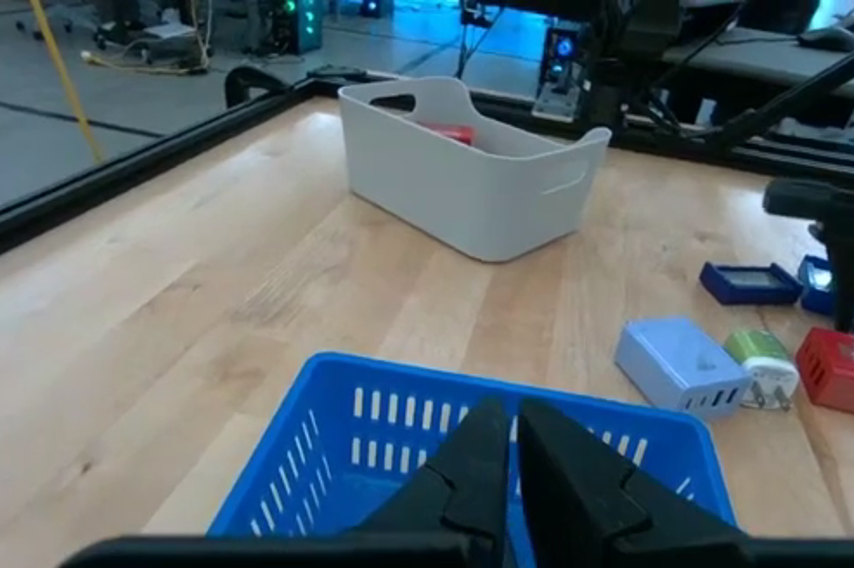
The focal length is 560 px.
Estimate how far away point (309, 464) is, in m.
0.21
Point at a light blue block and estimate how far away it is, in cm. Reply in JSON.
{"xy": [674, 362], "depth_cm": 29.9}
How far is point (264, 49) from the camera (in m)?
4.61
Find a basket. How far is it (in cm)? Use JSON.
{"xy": [494, 196], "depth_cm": 37.6}
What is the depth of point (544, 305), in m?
0.38
